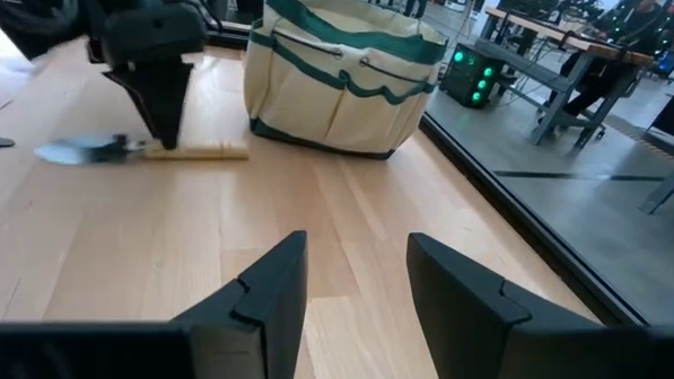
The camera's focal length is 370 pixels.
<question>What is the direct line distance between the spot at pixel (361, 23) and the bag at pixel (341, 77), in m? Number only.</question>
<answer>0.1</answer>
<question>What is the direct line distance between the spot at pixel (318, 20) and the spot at pixel (664, 150), in m? Number only.</question>
<answer>4.6</answer>
<question>What is the direct line distance between the spot at pixel (586, 232) and the spot at pixel (672, 235), in m? Number only.</question>
<answer>0.7</answer>
<question>What is the direct line distance between the spot at pixel (663, 252) and the spot at pixel (567, 217), in m? Number only.</question>
<answer>0.5</answer>
<question>Depth to the spot at pixel (663, 252), please. In m, please. Number only.</question>
<answer>2.1</answer>
<question>Depth to the spot at pixel (318, 20), please. In m, please. Number only.</question>
<answer>0.3</answer>
<question>How far off is the bag at pixel (341, 77) from whoever took this picture, in m? Number only.</question>
<answer>0.3</answer>
<question>What is the distance between the camera and the spot at pixel (586, 232), in m? Number only.</question>
<answer>2.1</answer>
